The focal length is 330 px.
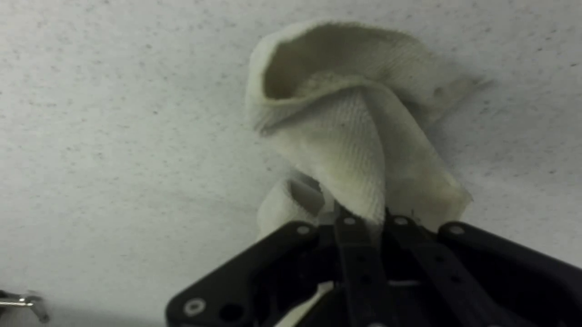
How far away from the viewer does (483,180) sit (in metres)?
0.212

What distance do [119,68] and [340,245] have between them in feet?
0.483

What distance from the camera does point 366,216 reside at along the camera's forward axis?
135 millimetres

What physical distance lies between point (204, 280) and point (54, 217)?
21.7 cm

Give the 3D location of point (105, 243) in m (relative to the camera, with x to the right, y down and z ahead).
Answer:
(-0.149, 0.062, 0.266)

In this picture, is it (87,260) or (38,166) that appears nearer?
(38,166)

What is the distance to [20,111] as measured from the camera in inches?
7.60

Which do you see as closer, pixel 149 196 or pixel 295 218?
pixel 295 218

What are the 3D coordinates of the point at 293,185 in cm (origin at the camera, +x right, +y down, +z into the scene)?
(0.1, 1.1, 18.7)

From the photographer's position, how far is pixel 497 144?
0.641 ft

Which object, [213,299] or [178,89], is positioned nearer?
[213,299]

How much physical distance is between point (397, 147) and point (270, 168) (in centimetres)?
8.2

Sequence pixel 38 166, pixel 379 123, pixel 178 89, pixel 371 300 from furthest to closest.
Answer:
pixel 38 166
pixel 178 89
pixel 379 123
pixel 371 300

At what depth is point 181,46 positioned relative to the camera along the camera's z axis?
16.7cm

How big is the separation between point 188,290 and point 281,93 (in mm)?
90

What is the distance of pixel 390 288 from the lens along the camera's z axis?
92 mm

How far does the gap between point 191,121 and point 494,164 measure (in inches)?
7.24

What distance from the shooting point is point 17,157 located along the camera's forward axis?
214mm

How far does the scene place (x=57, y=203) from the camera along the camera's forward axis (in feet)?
0.786

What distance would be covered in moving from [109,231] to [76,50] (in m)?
0.144

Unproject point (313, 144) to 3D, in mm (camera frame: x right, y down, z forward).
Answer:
(9, -9, 146)

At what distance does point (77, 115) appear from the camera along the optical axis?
7.60 inches

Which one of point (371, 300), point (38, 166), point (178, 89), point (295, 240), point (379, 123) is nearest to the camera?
point (371, 300)
